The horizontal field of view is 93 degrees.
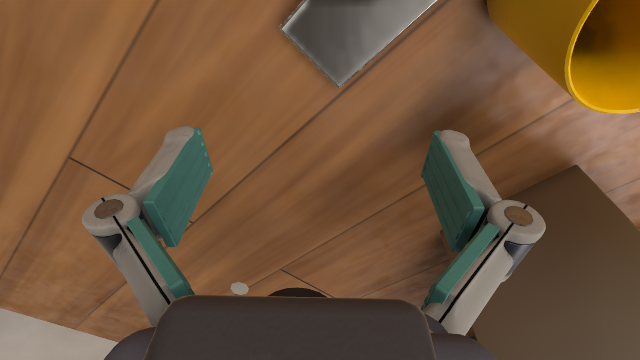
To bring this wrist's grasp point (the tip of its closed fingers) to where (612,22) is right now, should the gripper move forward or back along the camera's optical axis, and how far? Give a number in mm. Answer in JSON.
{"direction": "forward", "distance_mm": 34}

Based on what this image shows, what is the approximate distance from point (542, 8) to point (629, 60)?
63 mm

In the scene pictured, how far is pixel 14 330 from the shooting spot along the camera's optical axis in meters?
1.838

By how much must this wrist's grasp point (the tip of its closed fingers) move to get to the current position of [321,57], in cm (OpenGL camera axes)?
(0.3, 7.3, -7.9)

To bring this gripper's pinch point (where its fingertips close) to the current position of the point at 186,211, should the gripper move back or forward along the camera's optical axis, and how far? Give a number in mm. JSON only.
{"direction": "back", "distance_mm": 18}

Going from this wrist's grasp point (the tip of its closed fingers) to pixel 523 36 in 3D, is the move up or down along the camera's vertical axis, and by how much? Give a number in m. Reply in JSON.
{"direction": "up", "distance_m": 0.059}

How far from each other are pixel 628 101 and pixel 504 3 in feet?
0.257

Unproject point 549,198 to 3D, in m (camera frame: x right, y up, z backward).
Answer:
(0.209, -0.017, -0.279)

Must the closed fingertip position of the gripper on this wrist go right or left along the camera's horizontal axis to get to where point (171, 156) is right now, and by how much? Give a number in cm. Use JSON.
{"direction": "left", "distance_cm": 5.3}

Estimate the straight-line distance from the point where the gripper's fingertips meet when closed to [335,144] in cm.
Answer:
13.8

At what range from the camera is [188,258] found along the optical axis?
39.6 centimetres

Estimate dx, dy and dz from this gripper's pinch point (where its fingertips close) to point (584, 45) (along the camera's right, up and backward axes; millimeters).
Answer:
(153, 64, -39)

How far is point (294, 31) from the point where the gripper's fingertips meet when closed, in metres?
0.111

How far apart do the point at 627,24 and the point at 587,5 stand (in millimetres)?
86

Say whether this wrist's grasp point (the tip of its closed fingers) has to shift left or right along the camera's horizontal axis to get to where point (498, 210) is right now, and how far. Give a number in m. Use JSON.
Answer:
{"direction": "right", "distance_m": 0.055}

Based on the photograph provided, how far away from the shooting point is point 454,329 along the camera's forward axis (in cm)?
7.4

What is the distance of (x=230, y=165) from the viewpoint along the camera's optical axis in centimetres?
29.0

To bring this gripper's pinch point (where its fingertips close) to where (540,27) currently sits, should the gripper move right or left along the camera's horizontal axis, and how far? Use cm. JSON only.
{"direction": "right", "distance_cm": 10.0}

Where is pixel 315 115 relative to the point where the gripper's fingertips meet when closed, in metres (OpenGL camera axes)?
(-0.002, 0.040, -0.117)

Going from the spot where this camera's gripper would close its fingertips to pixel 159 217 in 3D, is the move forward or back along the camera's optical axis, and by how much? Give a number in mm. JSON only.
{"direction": "back", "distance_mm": 36}
